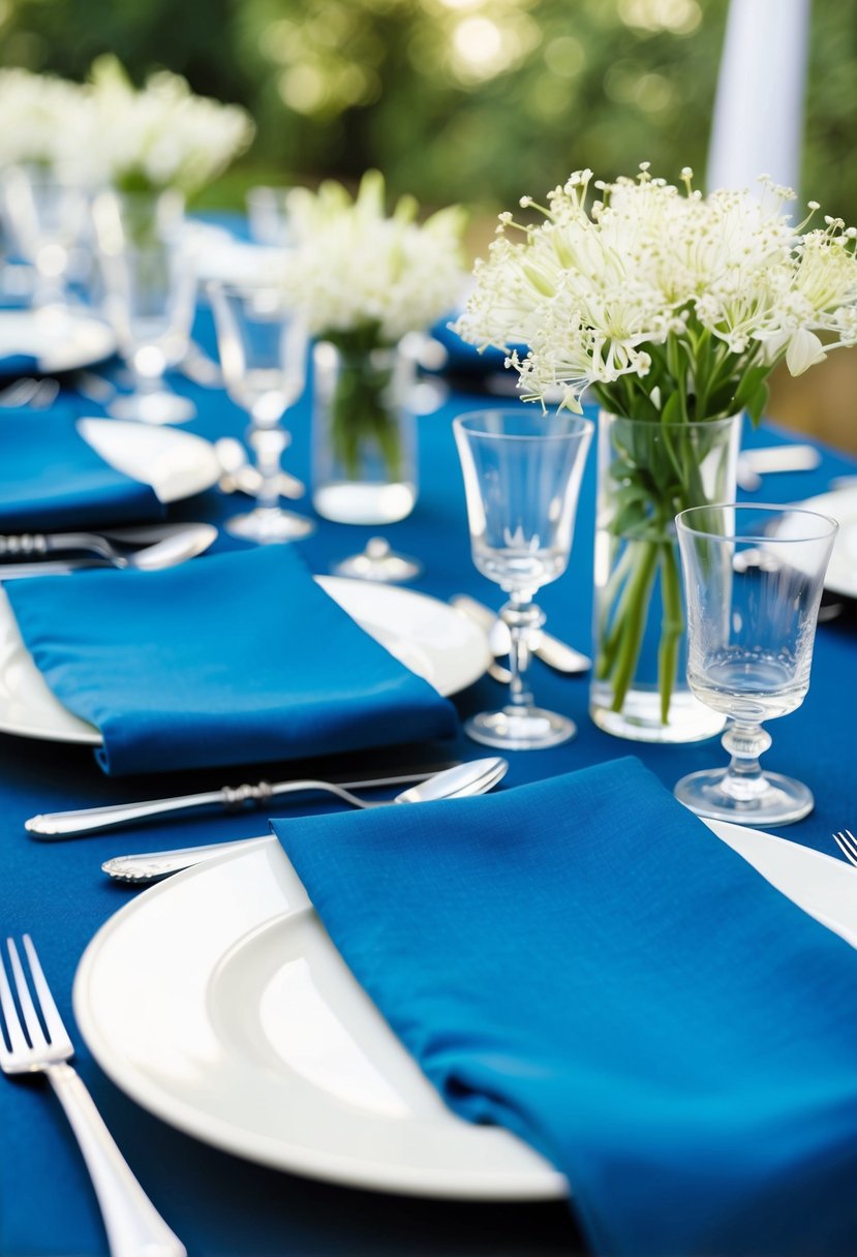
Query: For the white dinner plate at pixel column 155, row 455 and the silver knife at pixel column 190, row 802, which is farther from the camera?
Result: The white dinner plate.
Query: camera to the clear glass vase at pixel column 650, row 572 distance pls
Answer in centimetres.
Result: 102 cm.
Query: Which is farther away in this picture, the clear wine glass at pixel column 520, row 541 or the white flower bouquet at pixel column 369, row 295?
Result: The white flower bouquet.
